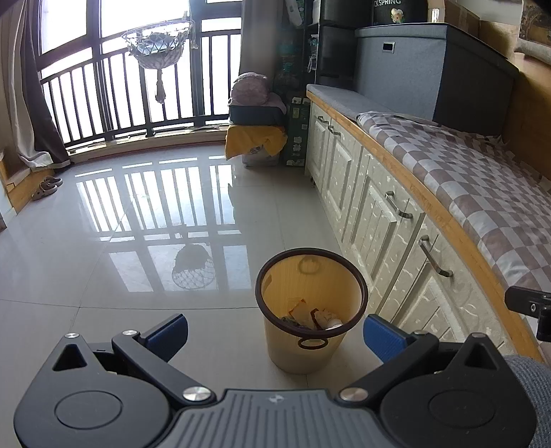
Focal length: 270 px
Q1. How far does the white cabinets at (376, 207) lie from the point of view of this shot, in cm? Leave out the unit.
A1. 67.3

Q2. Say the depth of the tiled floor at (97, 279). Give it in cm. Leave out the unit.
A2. 86.6

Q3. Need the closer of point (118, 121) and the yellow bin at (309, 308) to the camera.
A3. yellow bin at (309, 308)

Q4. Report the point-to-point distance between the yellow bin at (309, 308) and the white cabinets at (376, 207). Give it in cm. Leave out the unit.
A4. 34.3

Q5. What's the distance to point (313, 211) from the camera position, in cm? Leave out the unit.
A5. 125.6

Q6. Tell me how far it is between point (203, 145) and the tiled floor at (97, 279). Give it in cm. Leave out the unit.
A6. 141.0

